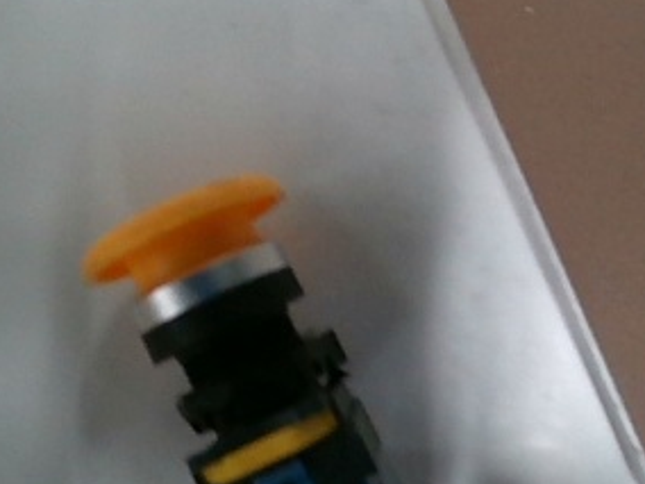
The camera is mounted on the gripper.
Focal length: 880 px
the surface at (216,448) camera distance ... 14.7 centimetres
measured depth of the surface at (518,248) ... 18.0 centimetres
closer: the surface at (135,73) or the surface at (246,444) ... the surface at (246,444)
